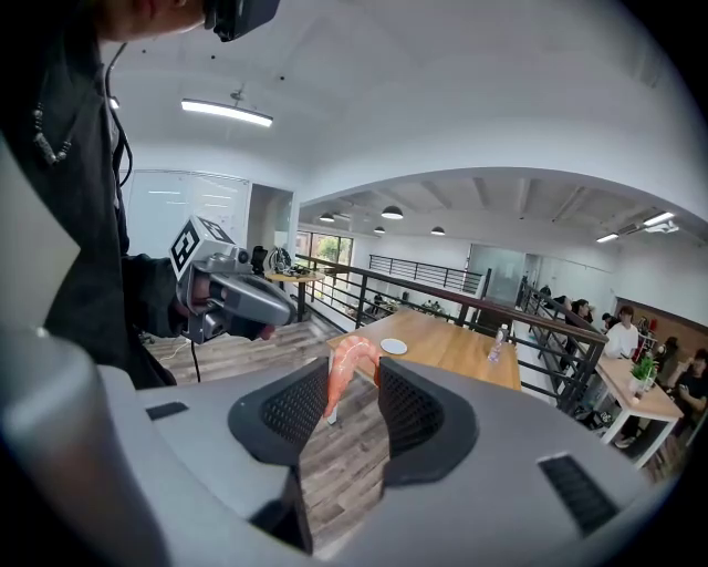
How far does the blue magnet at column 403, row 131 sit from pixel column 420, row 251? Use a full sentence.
No blue magnet in view, so I can't say.
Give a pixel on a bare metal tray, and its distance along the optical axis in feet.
This photo doesn't show any bare metal tray.
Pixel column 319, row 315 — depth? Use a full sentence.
The depth of pixel column 319, row 315 is 8.1 feet.
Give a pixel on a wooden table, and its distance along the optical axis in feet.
column 465, row 352, 2.6 feet
